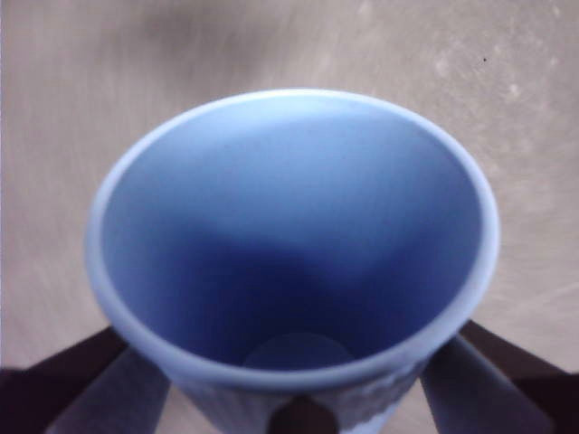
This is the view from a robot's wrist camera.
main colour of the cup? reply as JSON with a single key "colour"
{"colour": "blue"}
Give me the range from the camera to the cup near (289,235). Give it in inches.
5 in
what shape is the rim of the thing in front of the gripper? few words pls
round, oval from this angle
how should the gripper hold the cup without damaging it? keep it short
grip the sides gently, don't squeeze hard
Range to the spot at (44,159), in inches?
7 in
